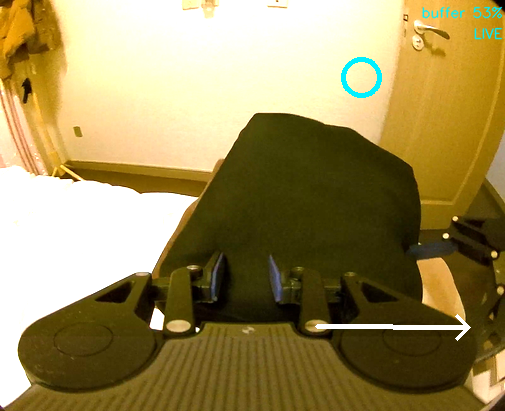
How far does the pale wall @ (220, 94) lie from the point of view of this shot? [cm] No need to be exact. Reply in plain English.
Around 109 centimetres.

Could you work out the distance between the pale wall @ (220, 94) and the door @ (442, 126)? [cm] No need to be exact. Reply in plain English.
About 106 centimetres apart.

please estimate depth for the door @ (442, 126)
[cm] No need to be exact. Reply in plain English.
Roughly 72 centimetres from the viewpoint.

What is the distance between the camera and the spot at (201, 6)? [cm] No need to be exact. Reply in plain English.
78 centimetres.

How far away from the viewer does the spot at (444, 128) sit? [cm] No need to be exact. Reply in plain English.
The depth is 73 centimetres.

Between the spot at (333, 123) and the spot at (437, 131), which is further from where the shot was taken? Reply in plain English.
The spot at (333, 123).

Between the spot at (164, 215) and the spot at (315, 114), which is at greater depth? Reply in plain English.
My answer is the spot at (315, 114).

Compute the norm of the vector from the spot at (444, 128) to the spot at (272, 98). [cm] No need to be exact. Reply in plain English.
That's roughly 83 centimetres.

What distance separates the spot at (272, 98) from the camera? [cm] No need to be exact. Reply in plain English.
It's about 106 centimetres away.

